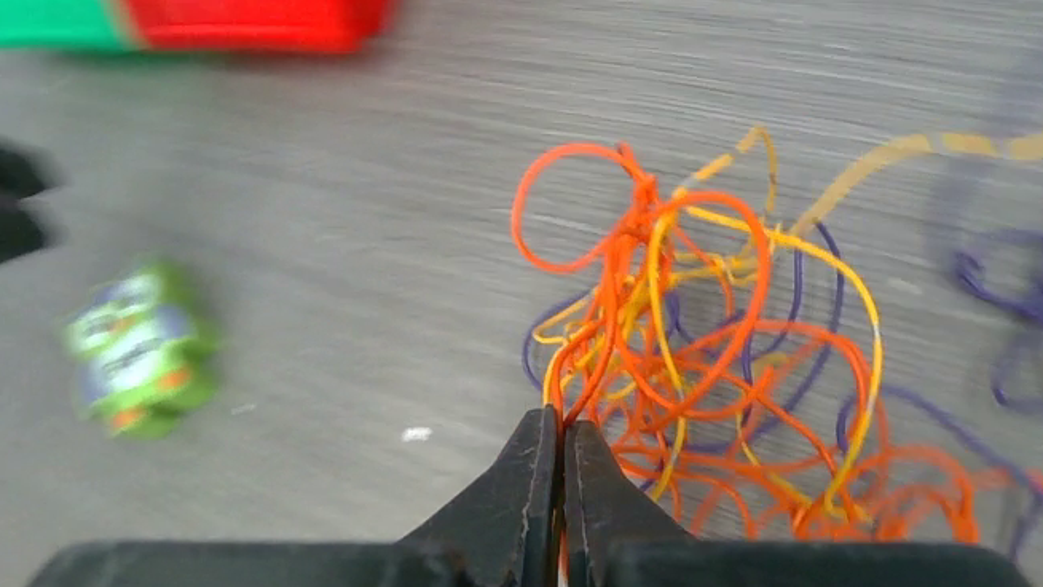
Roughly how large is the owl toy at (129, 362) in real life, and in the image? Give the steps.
Physical span ≈ 5.9 cm
Edges: (76, 392), (205, 321)
Span in pixels = √((205 − 76)² + (392 − 321)²) = 147 px
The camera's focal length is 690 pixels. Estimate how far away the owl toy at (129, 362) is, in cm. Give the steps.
Depth = focal length × physical span ÷ span in pixels = 690 × 5.9 ÷ 147 = 27.7 cm
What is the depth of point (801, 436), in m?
0.214
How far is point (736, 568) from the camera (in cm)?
3.4
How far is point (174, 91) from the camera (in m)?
0.339
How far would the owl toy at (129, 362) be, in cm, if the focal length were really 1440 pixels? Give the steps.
Depth = focal length × physical span ÷ span in pixels = 1440 × 5.9 ÷ 147 = 57.8 cm
